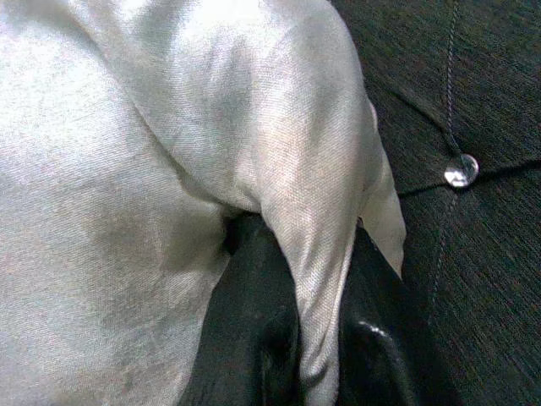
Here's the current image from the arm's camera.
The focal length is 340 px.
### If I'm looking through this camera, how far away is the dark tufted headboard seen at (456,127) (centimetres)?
19.5 cm

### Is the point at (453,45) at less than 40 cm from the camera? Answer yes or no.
Yes

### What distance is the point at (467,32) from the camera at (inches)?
7.4 in

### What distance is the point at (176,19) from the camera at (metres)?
0.072 m

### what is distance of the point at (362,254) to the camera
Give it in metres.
0.062 m

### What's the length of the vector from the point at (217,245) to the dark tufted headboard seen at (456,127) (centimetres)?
17.2 cm

